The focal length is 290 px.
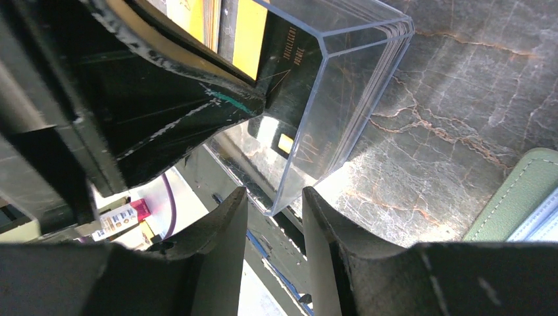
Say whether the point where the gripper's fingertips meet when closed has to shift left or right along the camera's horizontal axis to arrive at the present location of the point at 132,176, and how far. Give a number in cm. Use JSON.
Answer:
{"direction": "left", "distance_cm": 5.9}

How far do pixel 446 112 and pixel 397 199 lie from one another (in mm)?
57

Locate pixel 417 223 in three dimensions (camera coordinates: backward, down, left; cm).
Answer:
(-15.5, 3.5, -7.7)

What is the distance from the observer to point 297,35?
124mm

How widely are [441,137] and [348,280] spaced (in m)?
0.102

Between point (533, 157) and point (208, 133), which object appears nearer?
point (533, 157)

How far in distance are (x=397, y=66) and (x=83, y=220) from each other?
141 millimetres

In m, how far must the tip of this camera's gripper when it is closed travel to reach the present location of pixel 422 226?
0.082

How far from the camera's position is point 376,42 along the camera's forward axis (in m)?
0.105

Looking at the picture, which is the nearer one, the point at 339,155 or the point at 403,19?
the point at 403,19

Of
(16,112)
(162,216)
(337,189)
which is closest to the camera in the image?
(16,112)

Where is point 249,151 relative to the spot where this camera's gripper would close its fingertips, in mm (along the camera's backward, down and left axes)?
(-106, -24, 24)

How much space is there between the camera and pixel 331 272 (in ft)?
0.218

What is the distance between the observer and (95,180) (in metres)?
0.102

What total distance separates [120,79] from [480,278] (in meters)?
0.102

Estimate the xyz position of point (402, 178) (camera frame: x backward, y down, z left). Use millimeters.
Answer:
(-151, 10, -66)

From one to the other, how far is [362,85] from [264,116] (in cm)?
6.4

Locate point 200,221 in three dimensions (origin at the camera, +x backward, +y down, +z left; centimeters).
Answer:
(-9.6, 2.1, 2.6)

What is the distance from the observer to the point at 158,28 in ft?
0.316

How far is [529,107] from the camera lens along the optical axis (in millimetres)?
101

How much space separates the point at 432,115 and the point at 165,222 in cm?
60.1

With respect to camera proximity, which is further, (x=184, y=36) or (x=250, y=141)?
(x=250, y=141)

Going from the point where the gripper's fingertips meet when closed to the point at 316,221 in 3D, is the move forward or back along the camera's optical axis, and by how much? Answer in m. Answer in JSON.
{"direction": "back", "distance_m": 0.054}

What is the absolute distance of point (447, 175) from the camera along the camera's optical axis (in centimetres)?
13.3

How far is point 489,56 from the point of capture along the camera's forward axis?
0.104 m

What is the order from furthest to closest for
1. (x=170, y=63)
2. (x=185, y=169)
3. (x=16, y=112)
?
(x=185, y=169), (x=170, y=63), (x=16, y=112)

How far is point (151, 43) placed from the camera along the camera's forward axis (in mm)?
80
